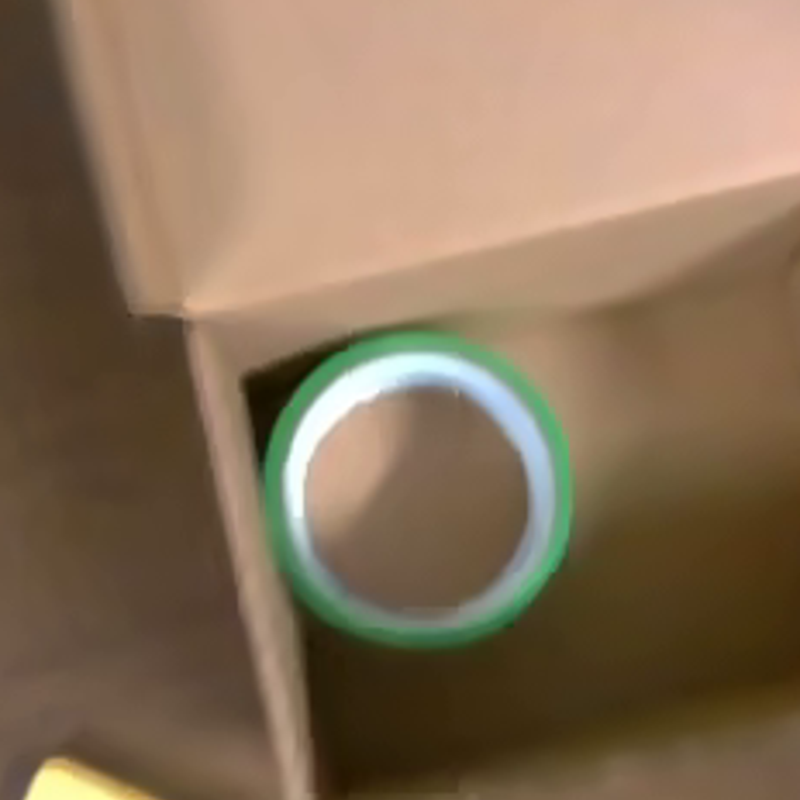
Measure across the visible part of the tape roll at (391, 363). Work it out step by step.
True span ≈ 9.3 cm
Opposite edges: (417, 332), (417, 646)
Span in the image = 646 − 332 = 314 px
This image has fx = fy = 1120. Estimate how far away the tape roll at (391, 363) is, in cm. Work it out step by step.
Distance from the camera = focal length × true span ÷ span in the image = 1120 × 9.3 ÷ 314 = 33.2 cm
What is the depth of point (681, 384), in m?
0.370
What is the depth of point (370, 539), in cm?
37.0
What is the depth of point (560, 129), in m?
0.273
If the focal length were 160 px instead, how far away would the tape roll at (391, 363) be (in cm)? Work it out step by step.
Distance from the camera = focal length × true span ÷ span in the image = 160 × 9.3 ÷ 314 = 4.7 cm
